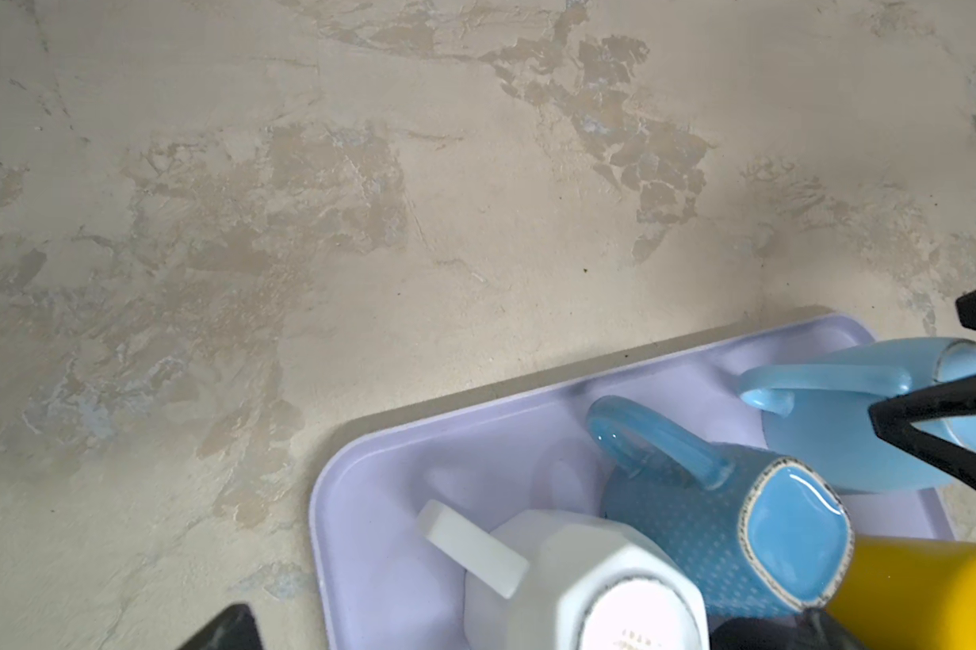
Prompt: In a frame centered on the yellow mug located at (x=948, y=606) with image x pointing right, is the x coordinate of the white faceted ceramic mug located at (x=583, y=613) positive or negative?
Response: Negative.

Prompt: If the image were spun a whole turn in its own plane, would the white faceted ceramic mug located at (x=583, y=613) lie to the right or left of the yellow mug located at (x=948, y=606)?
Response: Left.

